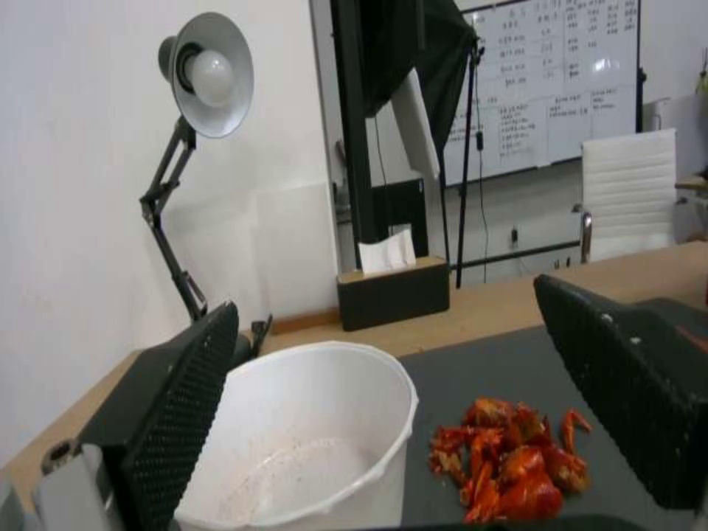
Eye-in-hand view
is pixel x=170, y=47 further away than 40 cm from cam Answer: Yes
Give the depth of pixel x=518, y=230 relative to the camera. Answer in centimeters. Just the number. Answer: 275.5
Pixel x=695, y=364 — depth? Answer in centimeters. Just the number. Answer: 6.8
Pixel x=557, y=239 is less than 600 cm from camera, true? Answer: Yes
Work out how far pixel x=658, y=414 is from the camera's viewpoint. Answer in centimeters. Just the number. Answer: 6.7
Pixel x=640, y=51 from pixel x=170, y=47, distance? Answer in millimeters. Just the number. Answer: 3008
